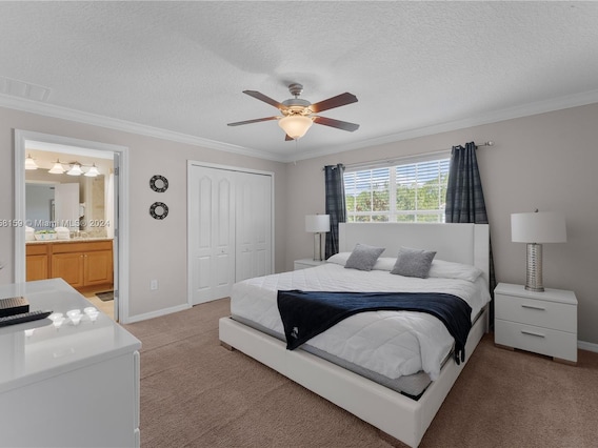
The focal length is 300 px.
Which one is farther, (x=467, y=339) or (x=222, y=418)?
(x=467, y=339)

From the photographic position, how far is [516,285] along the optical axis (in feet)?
10.1

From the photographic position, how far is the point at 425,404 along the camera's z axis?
5.54 feet

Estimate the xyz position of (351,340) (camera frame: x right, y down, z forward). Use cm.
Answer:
(35, 78, 198)

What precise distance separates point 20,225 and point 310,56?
3.24 m

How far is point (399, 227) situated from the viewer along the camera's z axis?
158 inches

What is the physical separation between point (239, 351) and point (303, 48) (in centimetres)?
270

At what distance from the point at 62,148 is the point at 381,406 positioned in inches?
183

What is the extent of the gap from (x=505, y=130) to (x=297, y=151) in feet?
10.4

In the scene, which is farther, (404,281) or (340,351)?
(404,281)

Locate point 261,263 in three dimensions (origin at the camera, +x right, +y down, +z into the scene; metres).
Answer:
(-0.67, 0.73, 5.48)

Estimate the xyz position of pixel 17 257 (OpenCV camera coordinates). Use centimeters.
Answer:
(-278, 33, 307)

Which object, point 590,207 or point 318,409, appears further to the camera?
point 590,207

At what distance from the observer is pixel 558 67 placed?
230 centimetres

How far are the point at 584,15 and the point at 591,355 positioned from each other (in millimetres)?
2887

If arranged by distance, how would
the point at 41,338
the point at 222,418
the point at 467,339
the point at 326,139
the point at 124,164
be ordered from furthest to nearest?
the point at 326,139, the point at 124,164, the point at 467,339, the point at 222,418, the point at 41,338

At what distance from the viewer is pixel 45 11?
1.79m

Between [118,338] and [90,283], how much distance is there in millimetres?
5410

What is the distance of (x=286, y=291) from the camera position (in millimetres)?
2562

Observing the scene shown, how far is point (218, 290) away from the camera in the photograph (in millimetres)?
4856

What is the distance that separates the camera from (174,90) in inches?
112

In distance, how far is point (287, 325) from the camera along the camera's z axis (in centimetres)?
236

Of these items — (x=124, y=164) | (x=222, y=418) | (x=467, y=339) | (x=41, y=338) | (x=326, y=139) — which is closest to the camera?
(x=41, y=338)
